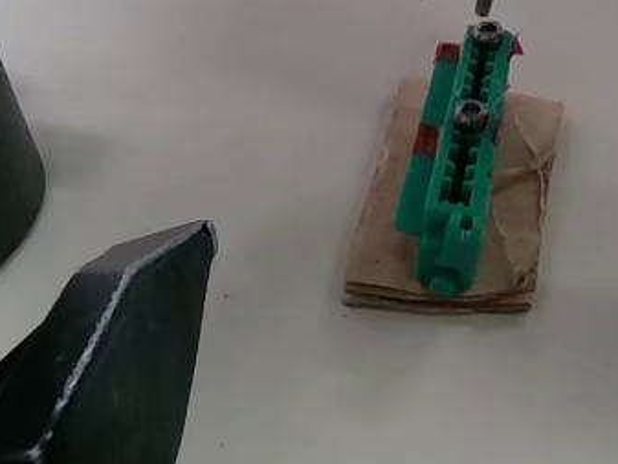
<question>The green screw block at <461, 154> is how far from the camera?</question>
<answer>Roughly 11.2 cm.</answer>
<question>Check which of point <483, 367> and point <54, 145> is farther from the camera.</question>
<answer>Point <54, 145>.</answer>
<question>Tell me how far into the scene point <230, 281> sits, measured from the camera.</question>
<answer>Roughly 11.4 cm.</answer>
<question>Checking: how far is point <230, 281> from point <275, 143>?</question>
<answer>Roughly 3.2 cm.</answer>
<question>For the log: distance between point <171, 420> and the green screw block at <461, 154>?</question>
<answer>Roughly 5.7 cm.</answer>
